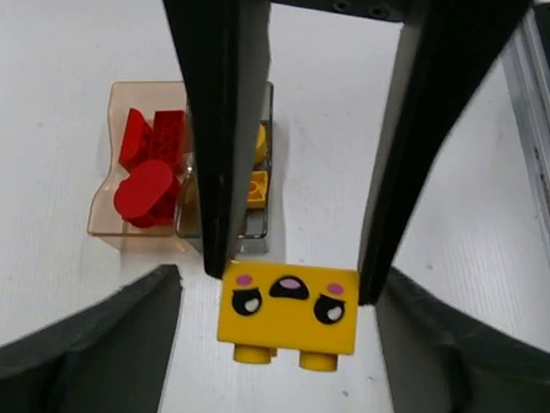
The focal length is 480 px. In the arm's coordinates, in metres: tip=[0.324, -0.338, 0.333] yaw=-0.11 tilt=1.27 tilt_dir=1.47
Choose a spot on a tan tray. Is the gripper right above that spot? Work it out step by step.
Tan tray: at (102, 210)
Spot straight below the gripper: (273, 275)
Error right in the picture ~ -0.187 m
Error up in the picture ~ 0.137 m
Picture right, in the arm's axes = (cos(yaw), sin(yaw)) = (cos(-0.11), sin(-0.11)) = (0.994, -0.110)
Picture up, in the arm's axes = (-sin(yaw), cos(yaw)) = (0.110, 0.994)
Move = error right * picture right + error up * picture up = -0.187 * (0.994, -0.110) + 0.137 * (0.110, 0.994) = (-0.171, 0.157) m
New position = tip + move = (0.324, -0.338) + (-0.171, 0.157) = (0.153, -0.181) m
Distance to move = sqrt((-0.171)**2 + 0.157**2) = 0.232 m
Lined up (within 0.02 m)? 0.232 >= 0.02, so no
